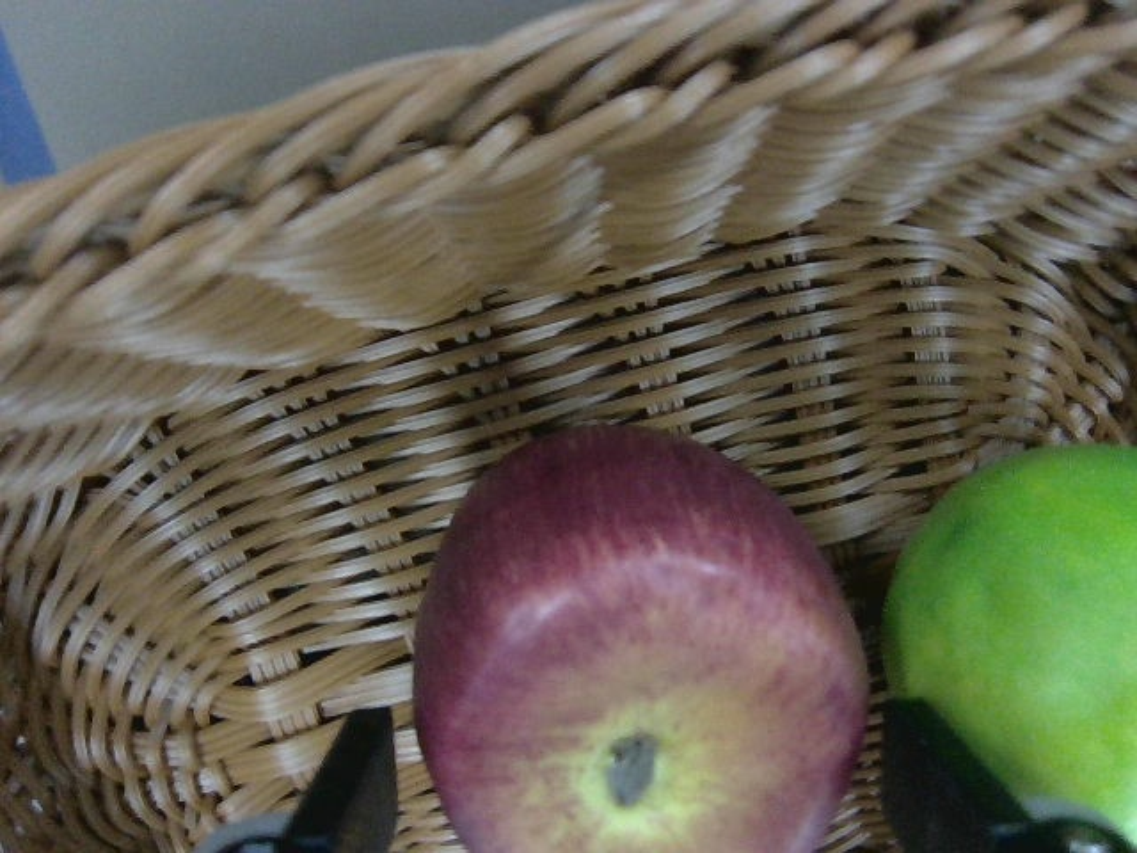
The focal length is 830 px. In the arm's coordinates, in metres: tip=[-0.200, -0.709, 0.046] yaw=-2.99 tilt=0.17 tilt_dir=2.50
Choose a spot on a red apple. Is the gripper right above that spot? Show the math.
Red apple: pixel (640, 642)
Going straight down, the gripper lands at: (608, 649)
Offset right in the image ~ -0.006 m (measured parallel to the ground, though from here the point appears right of the landing spot)
Offset up in the image ~ 0.037 m
Image right, in the arm's axes = (cos(yaw), sin(yaw)) = (cos(-2.99), sin(-2.99)) = (-0.989, -0.151)
Image up, in the arm's axes = (-sin(yaw), cos(yaw)) = (0.151, -0.989)
Move = offset right * image right + offset up * image up = -0.006 * (-0.989, -0.151) + 0.037 * (0.151, -0.989) = (0.012, -0.036) m
Goal = tip + move = (-0.200, -0.709) + (0.012, -0.036) = (-0.188, -0.745) m
Distance to move = sqrt(0.012**2 + (-0.036)**2) = 0.038 m
Lined up (within 0.02 m)? 0.038 >= 0.02, so no
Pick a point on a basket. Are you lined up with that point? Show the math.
Basket: pixel (356, 320)
Going straight down, the gripper lands at: (608, 649)
Offset right in the image ~ -0.048 m
Offset up in the image ~ 0.079 m
Image right, in the arm's axes = (cos(yaw), sin(yaw)) = (cos(-2.99), sin(-2.99)) = (-0.989, -0.151)
Image up, in the arm's axes = (-sin(yaw), cos(yaw)) = (0.151, -0.989)
Move = offset right * image right + offset up * image up = -0.048 * (-0.989, -0.151) + 0.079 * (0.151, -0.989) = (0.059, -0.071) m
Goal = tip + move = (-0.200, -0.709) + (0.059, -0.071) = (-0.141, -0.780) m
Distance to move = sqrt(0.059**2 + (-0.071)**2) = 0.092 m
Lined up (within 0.02 m)? 0.092 >= 0.02, so no
